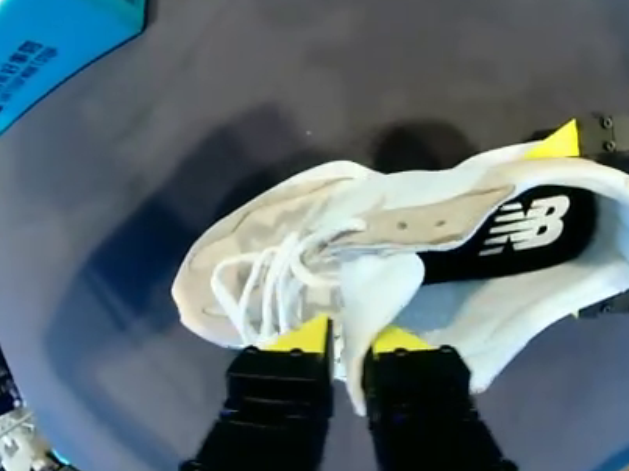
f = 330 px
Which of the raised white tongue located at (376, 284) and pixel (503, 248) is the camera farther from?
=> Pixel (503, 248) lies farther out.
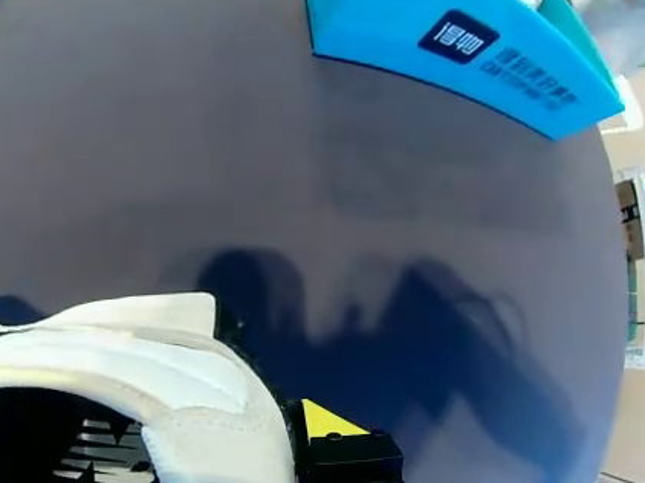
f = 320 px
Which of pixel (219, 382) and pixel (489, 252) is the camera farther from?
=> Pixel (489, 252) lies farther out.
